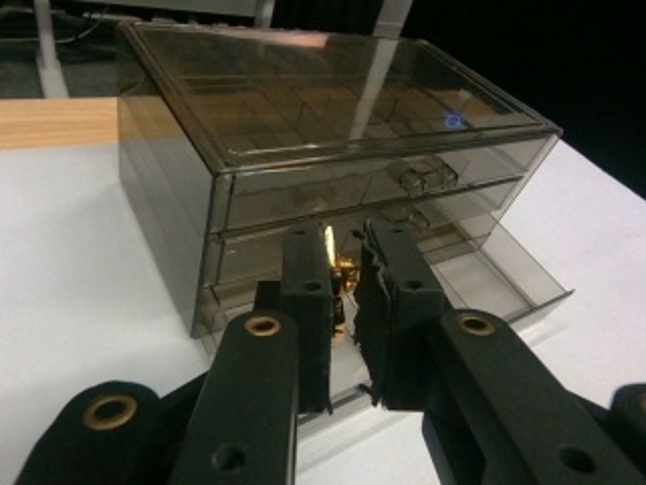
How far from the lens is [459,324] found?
7.2 centimetres

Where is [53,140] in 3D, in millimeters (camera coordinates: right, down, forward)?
(-202, -76, 316)

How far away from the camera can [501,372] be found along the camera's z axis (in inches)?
2.41

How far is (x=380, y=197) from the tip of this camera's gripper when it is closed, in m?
0.113

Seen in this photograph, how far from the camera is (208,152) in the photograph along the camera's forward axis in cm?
15.7

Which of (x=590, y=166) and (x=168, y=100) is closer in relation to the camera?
(x=168, y=100)

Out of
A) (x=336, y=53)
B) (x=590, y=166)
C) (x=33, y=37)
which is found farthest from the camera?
(x=33, y=37)

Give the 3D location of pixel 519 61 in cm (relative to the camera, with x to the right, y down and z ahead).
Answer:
(51.3, -47.3, 116.7)

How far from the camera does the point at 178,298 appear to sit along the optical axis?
0.716ft

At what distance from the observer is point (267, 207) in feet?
0.587

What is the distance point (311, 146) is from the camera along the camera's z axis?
0.183m

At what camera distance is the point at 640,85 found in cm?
92.2

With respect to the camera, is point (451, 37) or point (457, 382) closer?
point (457, 382)

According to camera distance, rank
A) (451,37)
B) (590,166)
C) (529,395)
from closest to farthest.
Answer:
(529,395) < (590,166) < (451,37)

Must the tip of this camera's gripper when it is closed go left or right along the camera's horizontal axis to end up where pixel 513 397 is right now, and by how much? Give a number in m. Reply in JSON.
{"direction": "right", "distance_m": 0.020}

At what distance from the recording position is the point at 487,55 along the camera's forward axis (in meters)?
1.259

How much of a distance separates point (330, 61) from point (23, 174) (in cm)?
20.0

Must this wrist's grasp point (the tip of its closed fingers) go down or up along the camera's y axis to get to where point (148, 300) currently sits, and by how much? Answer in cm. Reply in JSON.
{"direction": "down", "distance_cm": 2.3}

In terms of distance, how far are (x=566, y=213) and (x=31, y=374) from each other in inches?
17.25

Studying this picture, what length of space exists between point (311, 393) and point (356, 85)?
20.7cm

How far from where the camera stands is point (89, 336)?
0.202m

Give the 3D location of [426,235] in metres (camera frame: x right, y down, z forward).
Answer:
(0.067, -0.005, 0.288)

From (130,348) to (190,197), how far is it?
0.086 metres

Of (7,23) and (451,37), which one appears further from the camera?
(7,23)

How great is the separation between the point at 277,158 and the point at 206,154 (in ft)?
0.087

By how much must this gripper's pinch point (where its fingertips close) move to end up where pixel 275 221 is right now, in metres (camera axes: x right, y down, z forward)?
(-0.024, -0.017, 0.074)

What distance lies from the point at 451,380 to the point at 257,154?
121 mm
